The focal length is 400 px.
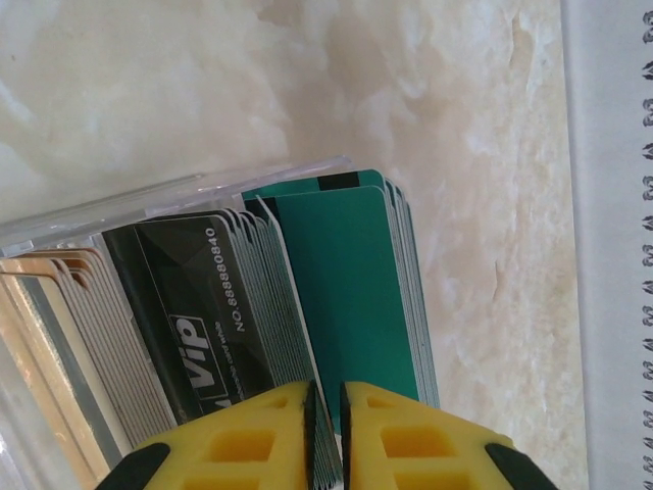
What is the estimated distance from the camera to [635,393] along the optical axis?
39.3cm

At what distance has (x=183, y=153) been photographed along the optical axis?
147mm

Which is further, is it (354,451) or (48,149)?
(48,149)

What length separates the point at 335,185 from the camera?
0.344ft

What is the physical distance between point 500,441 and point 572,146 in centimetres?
33.1

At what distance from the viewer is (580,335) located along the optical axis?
37.7 centimetres

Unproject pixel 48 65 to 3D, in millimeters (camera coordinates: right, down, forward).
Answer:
(-85, -56, 122)

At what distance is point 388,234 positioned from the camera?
0.101m

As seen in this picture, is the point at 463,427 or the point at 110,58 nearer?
the point at 463,427

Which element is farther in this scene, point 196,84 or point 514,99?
point 514,99

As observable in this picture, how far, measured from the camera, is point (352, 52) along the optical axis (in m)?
0.186

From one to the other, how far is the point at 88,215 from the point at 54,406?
0.058 metres

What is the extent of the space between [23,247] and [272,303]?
5.6 cm

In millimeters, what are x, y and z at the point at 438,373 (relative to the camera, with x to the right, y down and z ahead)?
(70, 77, 251)

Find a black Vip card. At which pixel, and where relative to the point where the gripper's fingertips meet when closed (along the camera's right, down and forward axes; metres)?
(195, 306), offset (-0.035, -0.020, 0.012)

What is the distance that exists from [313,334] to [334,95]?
11.2cm

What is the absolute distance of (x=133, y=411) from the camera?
0.094m

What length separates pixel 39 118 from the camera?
12.2 centimetres
